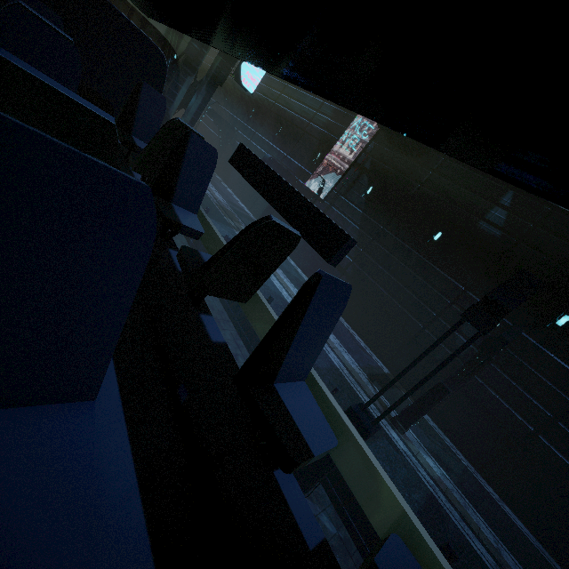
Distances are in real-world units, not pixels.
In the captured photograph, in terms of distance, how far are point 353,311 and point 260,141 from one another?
19366mm

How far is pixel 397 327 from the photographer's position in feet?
53.8

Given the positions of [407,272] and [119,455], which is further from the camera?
[407,272]

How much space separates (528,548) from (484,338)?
7800mm

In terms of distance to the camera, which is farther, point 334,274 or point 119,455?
point 334,274

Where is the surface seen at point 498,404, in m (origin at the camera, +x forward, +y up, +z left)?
(12.85, -5.40, -9.66)

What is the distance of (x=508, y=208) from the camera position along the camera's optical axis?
14.2 m

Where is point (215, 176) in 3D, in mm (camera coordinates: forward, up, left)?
(29453, 11183, 7133)

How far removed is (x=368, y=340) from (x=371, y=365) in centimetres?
268

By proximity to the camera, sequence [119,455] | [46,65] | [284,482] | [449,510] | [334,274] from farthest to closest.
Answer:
1. [334,274]
2. [449,510]
3. [46,65]
4. [284,482]
5. [119,455]

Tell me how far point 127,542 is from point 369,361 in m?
15.3

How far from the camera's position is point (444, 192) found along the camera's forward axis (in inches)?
637

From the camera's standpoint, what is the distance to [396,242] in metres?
17.3

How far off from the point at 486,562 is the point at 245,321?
9.66m

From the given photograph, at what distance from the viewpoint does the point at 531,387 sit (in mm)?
12312

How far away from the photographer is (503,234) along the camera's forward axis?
14070 millimetres

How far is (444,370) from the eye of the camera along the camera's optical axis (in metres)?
14.6

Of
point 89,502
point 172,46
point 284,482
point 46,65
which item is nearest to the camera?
point 89,502

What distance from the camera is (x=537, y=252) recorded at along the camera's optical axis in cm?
1315

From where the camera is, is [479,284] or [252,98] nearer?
[479,284]

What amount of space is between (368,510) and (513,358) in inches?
595

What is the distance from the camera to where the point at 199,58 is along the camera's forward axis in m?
8.80

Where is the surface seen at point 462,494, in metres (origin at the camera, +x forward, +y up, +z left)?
(10.26, -7.58, -6.43)
